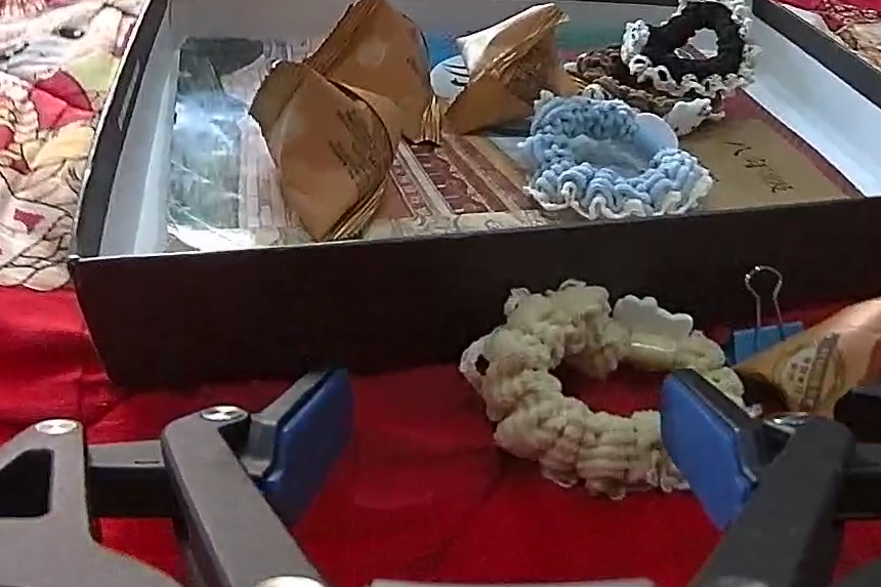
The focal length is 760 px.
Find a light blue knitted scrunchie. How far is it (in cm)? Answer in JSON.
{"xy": [594, 156], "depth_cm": 26.9}
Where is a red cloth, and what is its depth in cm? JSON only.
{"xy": [452, 507], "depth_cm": 16.1}
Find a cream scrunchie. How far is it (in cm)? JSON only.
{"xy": [605, 451], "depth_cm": 16.3}
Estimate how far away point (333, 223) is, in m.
0.226
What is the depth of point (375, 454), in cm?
17.0
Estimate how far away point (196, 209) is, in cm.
22.7
